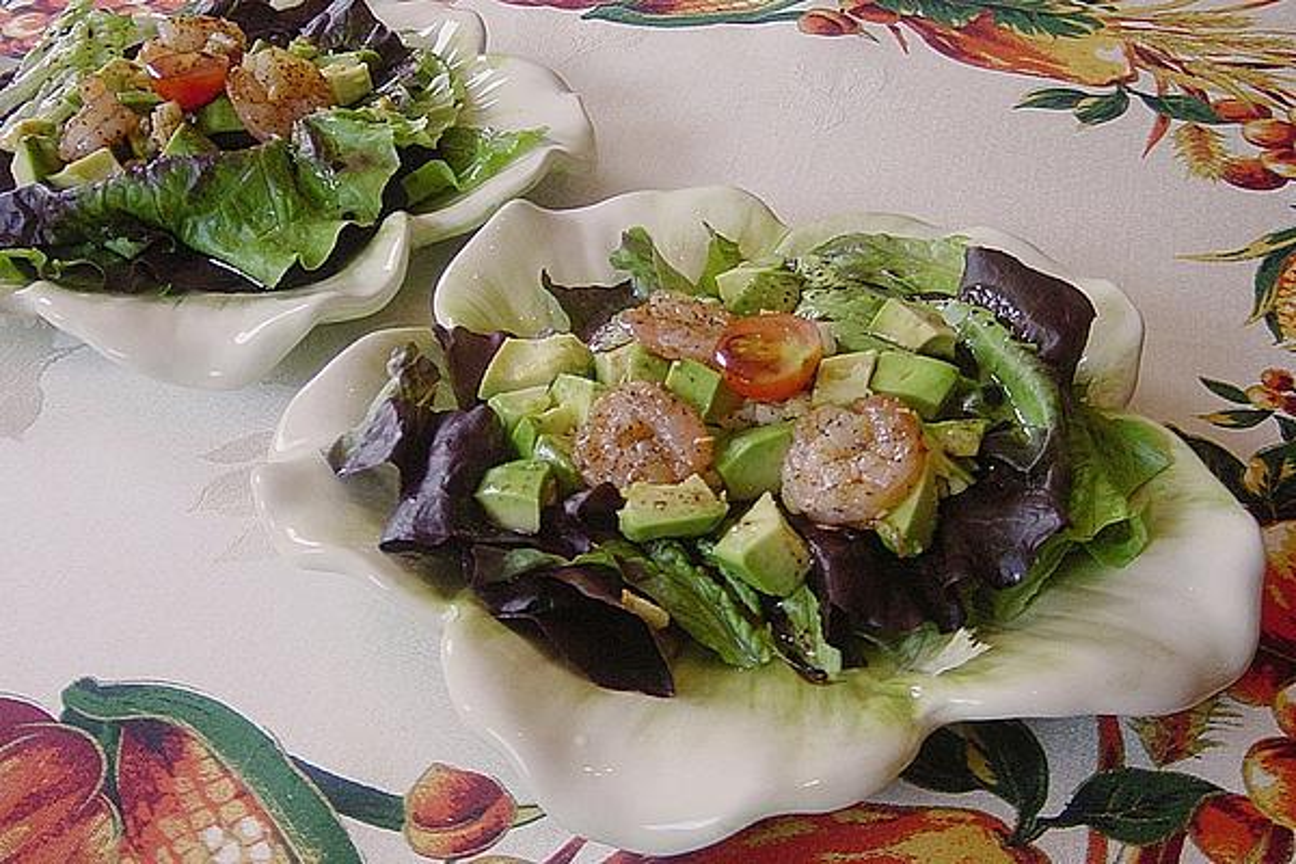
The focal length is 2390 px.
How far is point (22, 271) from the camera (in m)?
0.699
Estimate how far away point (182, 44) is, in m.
0.757
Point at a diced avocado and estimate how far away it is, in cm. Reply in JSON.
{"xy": [534, 363], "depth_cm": 62.4}
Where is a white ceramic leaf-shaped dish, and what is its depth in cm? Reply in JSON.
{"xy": [765, 707], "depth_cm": 55.5}
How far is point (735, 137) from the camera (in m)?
0.802
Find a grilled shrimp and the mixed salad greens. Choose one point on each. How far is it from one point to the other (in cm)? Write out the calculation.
Grilled shrimp: pixel (854, 461), depth ≈ 57.7 cm
Mixed salad greens: pixel (770, 461), depth ≈ 59.0 cm
Offset across the image ≈ 2.0 cm
Depth offset = 59.0 - 57.7 = 1.3 cm
Straight-line distance = √(offset across the image² + depth offset²) = √(2.0² + 1.3²) = 2.4 cm
